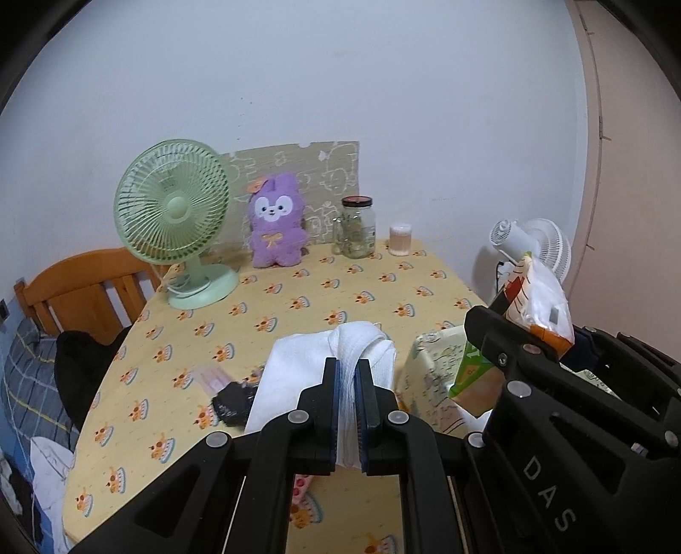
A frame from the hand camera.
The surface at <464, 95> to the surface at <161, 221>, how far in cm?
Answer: ~82.2 cm
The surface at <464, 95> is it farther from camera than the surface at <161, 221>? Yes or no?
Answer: yes
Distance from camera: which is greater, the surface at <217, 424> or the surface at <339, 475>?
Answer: the surface at <217, 424>
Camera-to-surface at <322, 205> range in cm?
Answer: ~66.1 cm
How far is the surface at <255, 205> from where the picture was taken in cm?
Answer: ~56.5 cm
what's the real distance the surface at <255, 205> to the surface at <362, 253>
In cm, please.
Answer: ~28.2 cm
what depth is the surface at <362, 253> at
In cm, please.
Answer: ~62.4 cm
